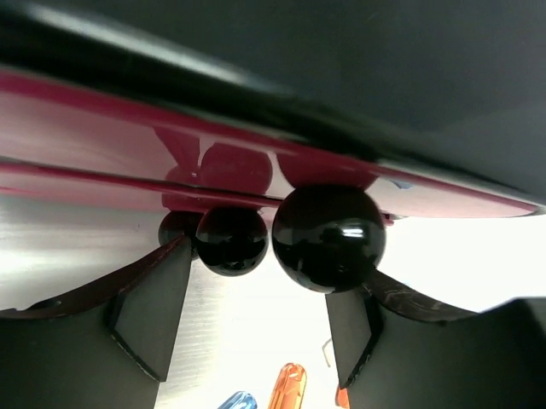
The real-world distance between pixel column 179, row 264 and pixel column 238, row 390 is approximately 155 mm.
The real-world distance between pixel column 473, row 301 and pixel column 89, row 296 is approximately 466 mm.
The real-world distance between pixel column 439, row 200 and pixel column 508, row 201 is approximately 19 mm.
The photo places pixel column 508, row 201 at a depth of 96 mm.
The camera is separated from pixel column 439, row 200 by 100 mm.
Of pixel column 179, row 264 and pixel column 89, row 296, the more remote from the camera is pixel column 179, row 264.
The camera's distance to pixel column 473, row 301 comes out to 420 mm.
